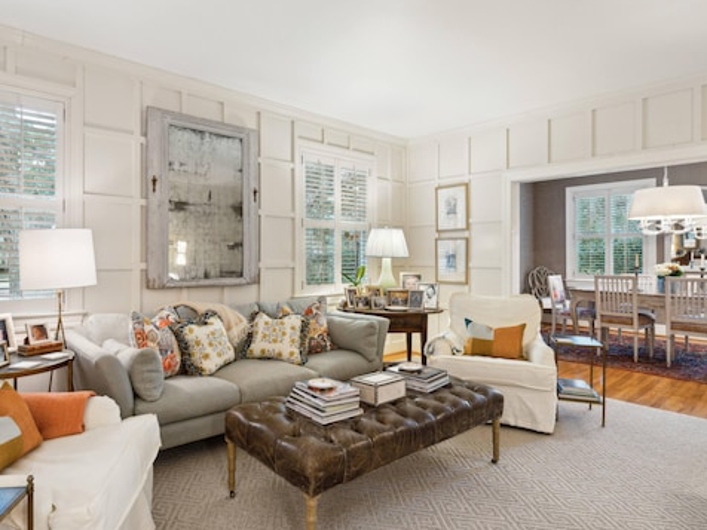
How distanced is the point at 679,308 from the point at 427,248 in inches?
107

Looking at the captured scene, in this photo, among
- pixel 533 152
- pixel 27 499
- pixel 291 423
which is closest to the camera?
pixel 27 499

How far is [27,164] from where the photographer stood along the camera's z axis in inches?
112

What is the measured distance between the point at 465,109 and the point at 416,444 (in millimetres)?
3470

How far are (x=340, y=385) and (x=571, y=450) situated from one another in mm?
1691

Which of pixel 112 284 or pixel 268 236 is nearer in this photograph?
pixel 112 284

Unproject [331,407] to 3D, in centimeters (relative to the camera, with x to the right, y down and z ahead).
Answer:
(-11, 68, 219)

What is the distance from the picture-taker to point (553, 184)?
28.3 feet

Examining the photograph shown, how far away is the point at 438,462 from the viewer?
111 inches

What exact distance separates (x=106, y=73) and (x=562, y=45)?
10.6 feet

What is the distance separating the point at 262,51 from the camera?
320 centimetres

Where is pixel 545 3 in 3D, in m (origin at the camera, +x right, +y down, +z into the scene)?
(1.09, -1.50, 2.75)

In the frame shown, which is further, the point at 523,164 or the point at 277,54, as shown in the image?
the point at 523,164

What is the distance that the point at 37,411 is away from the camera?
179 centimetres

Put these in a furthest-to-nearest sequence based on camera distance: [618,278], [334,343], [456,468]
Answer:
[618,278] > [334,343] > [456,468]

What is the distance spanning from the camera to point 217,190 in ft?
12.6

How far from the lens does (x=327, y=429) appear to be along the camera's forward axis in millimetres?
2093

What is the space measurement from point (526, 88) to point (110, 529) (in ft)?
14.0

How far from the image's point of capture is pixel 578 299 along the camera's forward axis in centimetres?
621

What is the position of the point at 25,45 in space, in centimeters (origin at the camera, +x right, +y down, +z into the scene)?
(-216, -145, 282)

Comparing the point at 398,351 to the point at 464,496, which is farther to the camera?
the point at 398,351

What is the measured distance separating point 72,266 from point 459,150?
416 cm

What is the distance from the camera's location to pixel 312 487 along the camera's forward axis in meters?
1.79
